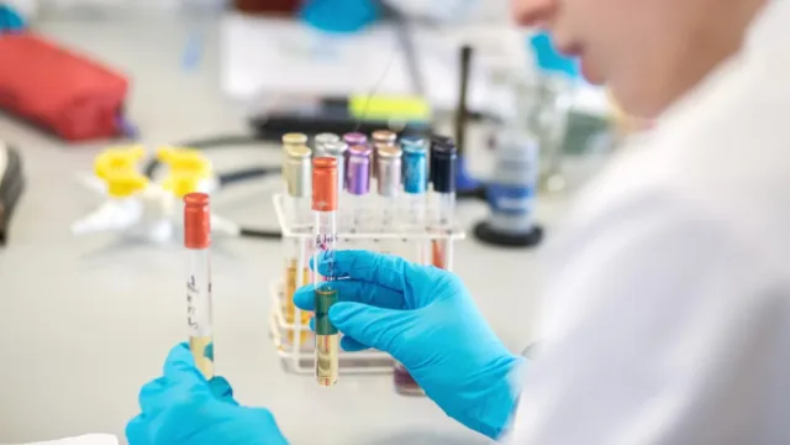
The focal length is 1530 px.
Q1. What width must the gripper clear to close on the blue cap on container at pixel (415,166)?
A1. 1.6 cm.

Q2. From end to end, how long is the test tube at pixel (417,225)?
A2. 16.9 cm.

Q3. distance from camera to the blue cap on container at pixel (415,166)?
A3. 100.8 cm.

